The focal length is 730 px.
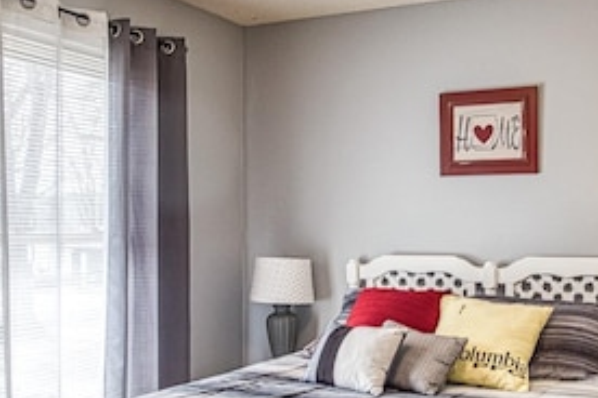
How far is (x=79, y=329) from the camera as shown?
11.2ft

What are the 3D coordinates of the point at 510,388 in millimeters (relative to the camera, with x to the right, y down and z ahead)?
(814, 729, 2690)

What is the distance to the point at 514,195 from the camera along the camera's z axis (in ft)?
12.2

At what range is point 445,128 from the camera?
3921 millimetres

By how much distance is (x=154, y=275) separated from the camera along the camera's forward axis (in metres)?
3.68

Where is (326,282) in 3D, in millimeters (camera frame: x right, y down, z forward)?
(169, 499, 4302)

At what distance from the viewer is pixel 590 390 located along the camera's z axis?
2606 mm

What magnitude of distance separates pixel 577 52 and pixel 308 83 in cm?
157

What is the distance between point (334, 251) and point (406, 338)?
1.47 metres

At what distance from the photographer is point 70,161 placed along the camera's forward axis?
342 centimetres

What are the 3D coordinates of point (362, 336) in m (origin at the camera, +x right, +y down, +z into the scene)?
(0.26, 0.55, 2.87)

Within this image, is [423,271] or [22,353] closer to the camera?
[22,353]

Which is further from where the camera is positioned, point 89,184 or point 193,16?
point 193,16

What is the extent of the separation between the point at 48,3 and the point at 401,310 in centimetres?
202

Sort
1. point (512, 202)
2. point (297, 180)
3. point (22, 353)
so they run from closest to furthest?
point (22, 353), point (512, 202), point (297, 180)

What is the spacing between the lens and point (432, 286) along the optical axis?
384 centimetres

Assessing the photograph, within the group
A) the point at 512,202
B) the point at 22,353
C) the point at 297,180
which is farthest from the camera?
the point at 297,180

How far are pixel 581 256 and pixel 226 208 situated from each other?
208 cm

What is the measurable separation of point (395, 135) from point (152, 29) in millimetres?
1385

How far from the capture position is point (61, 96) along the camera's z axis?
11.1 ft

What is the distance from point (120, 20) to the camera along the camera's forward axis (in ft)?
12.1

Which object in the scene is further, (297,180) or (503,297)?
(297,180)

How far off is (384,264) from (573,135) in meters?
1.20
